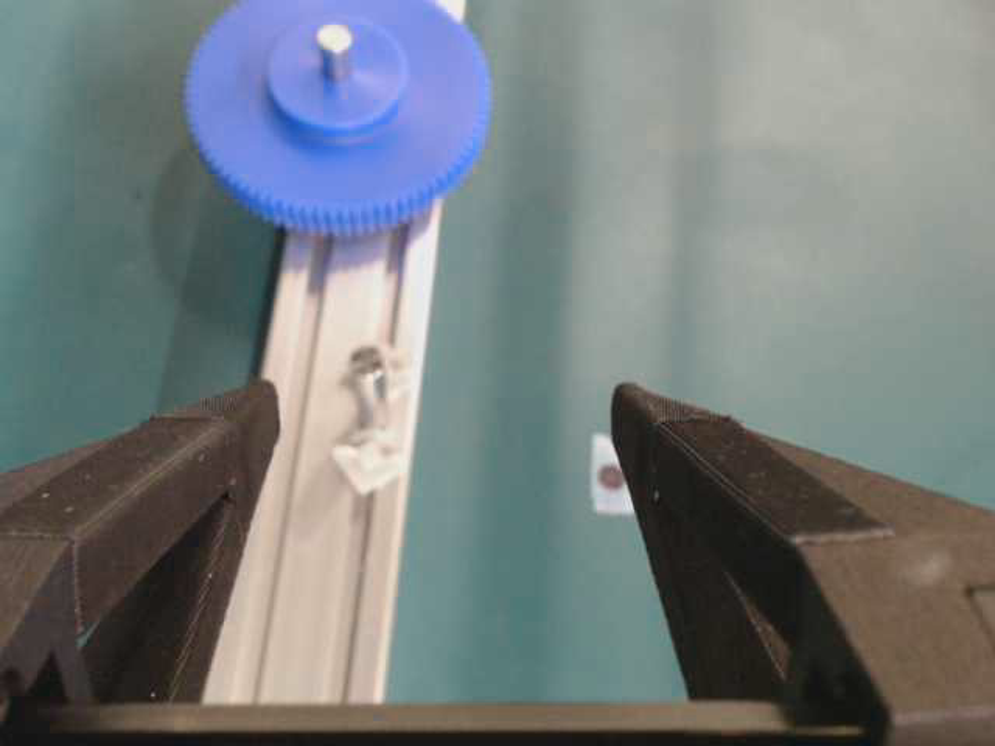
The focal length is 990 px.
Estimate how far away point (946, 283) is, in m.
0.451
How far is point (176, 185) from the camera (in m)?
0.445
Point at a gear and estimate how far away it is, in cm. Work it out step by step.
Position in the image: (339, 112)
Edges: (188, 118), (488, 118)
Size in the image = 488 - 188 = 300 px
Real size: about 11.9 cm
Depth = focal length * real size / size in the image = 990 * 11.9 / 300 = 39.3 cm
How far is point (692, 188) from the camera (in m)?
0.464
